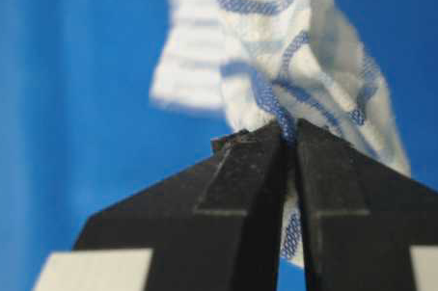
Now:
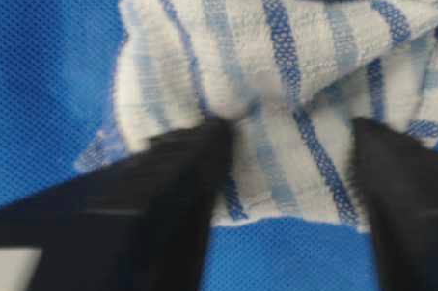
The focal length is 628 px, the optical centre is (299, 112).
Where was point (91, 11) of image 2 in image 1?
[88, 157]
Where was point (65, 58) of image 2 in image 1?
[76, 178]
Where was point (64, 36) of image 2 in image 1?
[76, 168]
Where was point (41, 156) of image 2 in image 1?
[64, 221]
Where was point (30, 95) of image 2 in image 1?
[60, 194]
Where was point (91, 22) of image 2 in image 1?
[88, 162]
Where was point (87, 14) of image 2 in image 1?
[86, 159]
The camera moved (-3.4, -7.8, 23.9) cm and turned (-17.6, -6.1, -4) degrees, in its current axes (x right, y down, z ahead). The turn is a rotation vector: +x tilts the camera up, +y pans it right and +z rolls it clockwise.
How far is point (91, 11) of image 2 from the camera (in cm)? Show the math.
In image 1: (88, 157)
Lens distortion: small
With the camera's turn undone = (88, 157) rotated by (17.6, 6.1, 4) degrees = (160, -50)
Parallax in x = 160 - 91 = 69 px
Pixels from centre = 160 - 299 = -139 px
Depth = (focal length * move right - pixels from centre * move ahead) / parallax = (628 * (-3.4) - (-139) * 23.9) / 69 = (-2135.2 - (-3322.1)) / 69 = 1186.9 / 69 = 17.2 cm
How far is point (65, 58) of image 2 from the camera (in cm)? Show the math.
In image 1: (76, 178)
Lens distortion: small
With the camera's turn undone = (76, 178) rotated by (17.6, 6.1, 4) degrees = (149, -29)
Parallax in y = -29 - 58 = -87 px
Pixels from centre = -29 - 112 = -141 px
Depth = (focal length * move down - pixels from centre * move ahead) / parallax = (628 * (-7.8) - (-141) * 23.9) / (-87) = (-4898.4 - (-3369.9)) / (-87) = -1528.5 / (-87) = 17.6 cm
